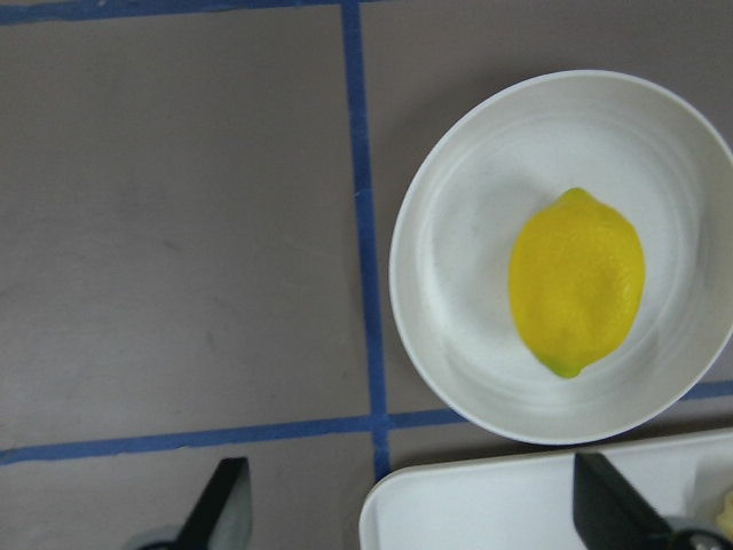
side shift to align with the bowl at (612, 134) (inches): 4.7 right
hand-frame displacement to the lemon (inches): 3.3 right, 2.0 up, 3.7 forward
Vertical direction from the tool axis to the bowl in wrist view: up
